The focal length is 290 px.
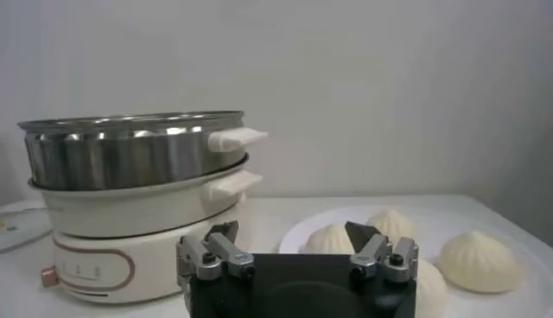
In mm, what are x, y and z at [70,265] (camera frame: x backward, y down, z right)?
(-327, 119, -241)

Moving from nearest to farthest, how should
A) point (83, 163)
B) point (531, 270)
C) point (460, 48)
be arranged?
point (83, 163)
point (531, 270)
point (460, 48)

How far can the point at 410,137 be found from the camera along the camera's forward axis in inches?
25.63

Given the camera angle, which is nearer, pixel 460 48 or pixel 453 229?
pixel 453 229

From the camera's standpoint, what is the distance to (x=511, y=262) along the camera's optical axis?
317 mm

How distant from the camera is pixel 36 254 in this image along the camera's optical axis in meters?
0.50

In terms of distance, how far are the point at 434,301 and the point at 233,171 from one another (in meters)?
0.26

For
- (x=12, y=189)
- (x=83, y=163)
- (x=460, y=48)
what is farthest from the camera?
(x=12, y=189)

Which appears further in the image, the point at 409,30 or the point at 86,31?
the point at 86,31

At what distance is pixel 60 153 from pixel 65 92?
597mm

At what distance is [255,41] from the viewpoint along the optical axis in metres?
0.68

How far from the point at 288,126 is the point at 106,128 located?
449mm

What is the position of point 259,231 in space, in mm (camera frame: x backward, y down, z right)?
(-535, 128, -38)

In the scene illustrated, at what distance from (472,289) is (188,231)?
33.2 cm

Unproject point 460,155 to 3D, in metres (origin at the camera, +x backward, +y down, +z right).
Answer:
(-0.649, -0.017, 0.411)

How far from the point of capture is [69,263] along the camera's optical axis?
0.33 m

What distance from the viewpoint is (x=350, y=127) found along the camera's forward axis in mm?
667

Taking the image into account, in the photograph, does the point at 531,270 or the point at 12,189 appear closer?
the point at 531,270

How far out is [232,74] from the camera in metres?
0.70

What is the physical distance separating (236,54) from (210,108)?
14.6 cm

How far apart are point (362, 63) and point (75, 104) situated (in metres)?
0.73

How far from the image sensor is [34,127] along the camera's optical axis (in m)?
0.30

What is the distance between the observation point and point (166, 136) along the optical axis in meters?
0.30
